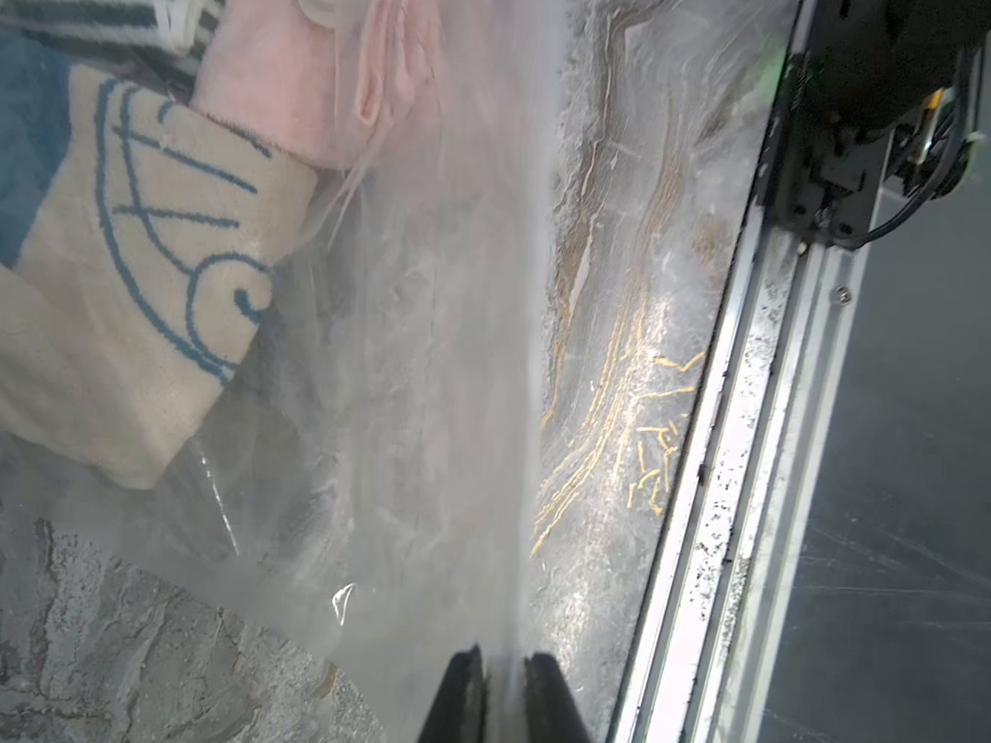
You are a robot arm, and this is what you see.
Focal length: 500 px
- How far sideways must you move the gripper to be aligned with the vacuum bag at pixel (422, 444)? I need it in cm.
- Left: 5.1 centimetres.
- Report the distance the vacuum bag at pixel (422, 444) lies ahead of the fingertips along the gripper's heading. I need it in cm.
- 19.4 centimetres.
